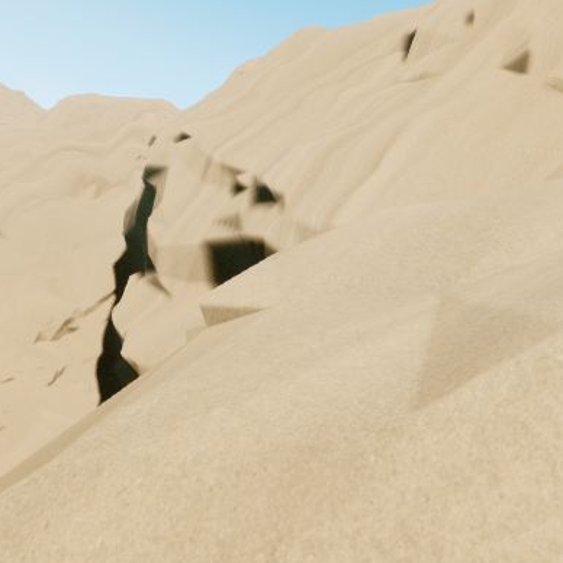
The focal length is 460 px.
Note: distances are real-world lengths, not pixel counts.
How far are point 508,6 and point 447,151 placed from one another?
3477mm

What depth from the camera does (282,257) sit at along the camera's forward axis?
251 centimetres

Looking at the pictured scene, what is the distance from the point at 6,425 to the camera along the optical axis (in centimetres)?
1629

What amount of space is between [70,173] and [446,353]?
66.8 feet

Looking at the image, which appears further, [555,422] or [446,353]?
[446,353]

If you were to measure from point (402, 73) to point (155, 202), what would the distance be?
5616mm

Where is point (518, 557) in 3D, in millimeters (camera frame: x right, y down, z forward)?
(318, 367, 615)

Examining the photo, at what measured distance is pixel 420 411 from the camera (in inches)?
32.4

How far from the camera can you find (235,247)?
7090mm

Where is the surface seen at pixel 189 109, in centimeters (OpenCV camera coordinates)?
(-223, -428, 1150)

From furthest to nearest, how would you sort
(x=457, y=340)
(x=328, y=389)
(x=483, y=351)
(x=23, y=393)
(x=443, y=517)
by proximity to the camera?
1. (x=23, y=393)
2. (x=457, y=340)
3. (x=328, y=389)
4. (x=483, y=351)
5. (x=443, y=517)

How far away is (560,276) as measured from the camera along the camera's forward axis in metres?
1.17

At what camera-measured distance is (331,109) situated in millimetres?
7910

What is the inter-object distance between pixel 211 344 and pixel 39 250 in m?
18.1

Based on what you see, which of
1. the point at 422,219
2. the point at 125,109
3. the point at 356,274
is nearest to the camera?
the point at 356,274

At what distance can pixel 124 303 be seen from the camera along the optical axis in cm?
927

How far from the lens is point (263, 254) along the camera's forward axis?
6249 millimetres

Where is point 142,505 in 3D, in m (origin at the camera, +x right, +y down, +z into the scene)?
(-0.23, 0.37, 0.83)

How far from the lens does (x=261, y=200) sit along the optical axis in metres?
6.65

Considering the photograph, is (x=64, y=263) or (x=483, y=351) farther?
(x=64, y=263)

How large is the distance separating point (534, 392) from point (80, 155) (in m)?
21.7

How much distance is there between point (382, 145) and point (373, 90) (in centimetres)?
264
